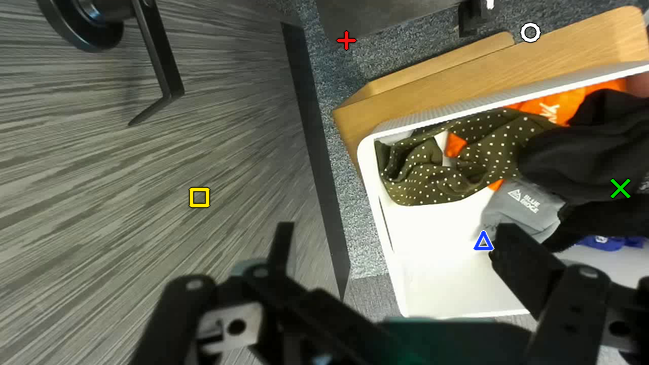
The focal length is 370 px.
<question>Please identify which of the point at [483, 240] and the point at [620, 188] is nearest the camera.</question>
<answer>point at [620, 188]</answer>
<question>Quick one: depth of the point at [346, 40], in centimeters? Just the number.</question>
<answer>44.5</answer>
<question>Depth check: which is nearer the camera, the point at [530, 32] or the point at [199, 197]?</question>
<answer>point at [199, 197]</answer>
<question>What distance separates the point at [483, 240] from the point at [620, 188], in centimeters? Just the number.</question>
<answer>21.8</answer>
